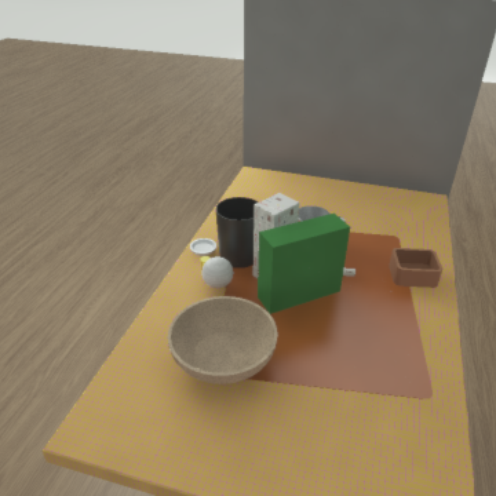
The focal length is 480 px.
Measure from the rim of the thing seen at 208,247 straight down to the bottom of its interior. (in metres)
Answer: around 0.008 metres
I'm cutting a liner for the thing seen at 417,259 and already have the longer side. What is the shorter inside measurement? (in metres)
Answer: around 0.059 metres
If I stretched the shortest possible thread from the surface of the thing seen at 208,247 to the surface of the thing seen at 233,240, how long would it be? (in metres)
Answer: around 0.011 metres
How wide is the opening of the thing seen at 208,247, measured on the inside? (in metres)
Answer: around 0.046 metres
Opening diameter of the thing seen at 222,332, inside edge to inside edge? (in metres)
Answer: around 0.152 metres
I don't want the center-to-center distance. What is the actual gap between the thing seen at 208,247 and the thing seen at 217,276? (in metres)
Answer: around 0.065 metres
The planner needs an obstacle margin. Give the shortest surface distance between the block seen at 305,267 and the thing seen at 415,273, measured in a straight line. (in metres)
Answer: around 0.108 metres
